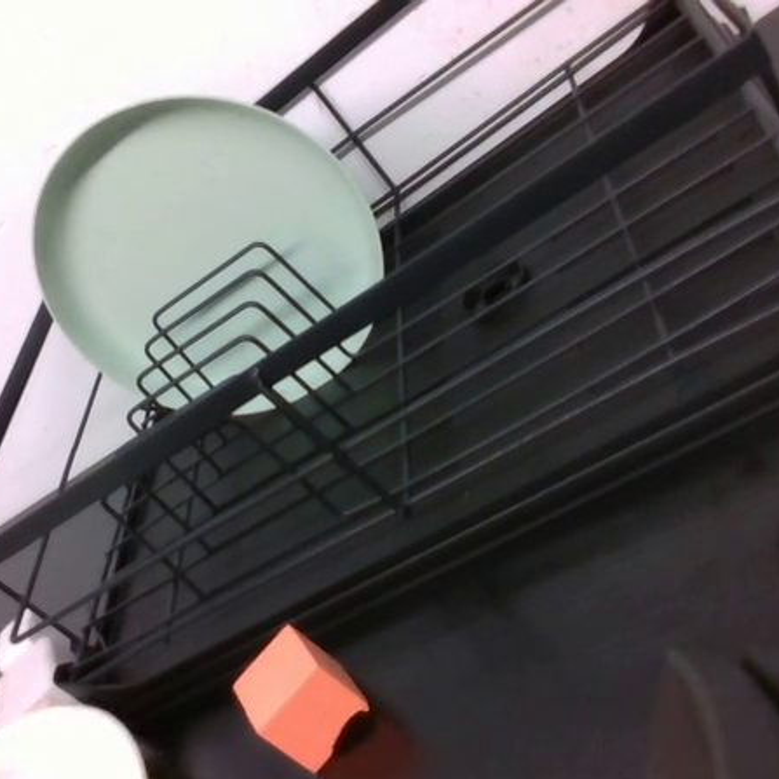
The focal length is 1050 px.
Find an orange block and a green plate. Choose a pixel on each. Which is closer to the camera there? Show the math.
Orange block: pixel (298, 696), depth ~ 43.7 cm
Green plate: pixel (178, 182), depth ~ 58.7 cm
Compare the depths: 43.7 < 58.7
Closer: orange block
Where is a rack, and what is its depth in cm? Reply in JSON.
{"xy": [623, 269], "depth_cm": 51.0}
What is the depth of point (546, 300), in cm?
54.2
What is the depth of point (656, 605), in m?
0.382
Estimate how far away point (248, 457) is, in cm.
61.8
